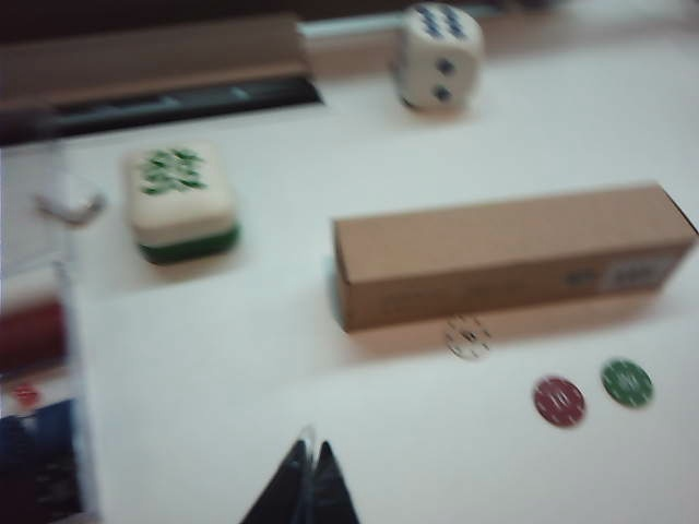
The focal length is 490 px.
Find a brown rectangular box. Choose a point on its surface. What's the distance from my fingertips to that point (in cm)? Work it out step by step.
Where the fingertips would meet: pixel (310, 461), depth ≈ 9.5 cm
Brown rectangular box: pixel (423, 264), depth ≈ 36.9 cm
Forward = object depth - fingertip depth = 36.9 - 9.5 = 27.4 cm
Right of the fingertips ≈ 5.7 cm
Down from the fingertips ≈ -3.7 cm
Straight-line distance = √(forward² + right² + down²) = √(27.4² + 5.7² + (-3.7)²) = 28.2 cm
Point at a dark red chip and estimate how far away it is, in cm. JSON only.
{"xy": [559, 401], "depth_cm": 38.1}
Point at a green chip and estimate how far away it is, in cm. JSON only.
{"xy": [627, 382], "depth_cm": 39.2}
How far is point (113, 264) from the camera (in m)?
0.438
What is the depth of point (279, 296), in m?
0.426
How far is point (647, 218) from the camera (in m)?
0.406
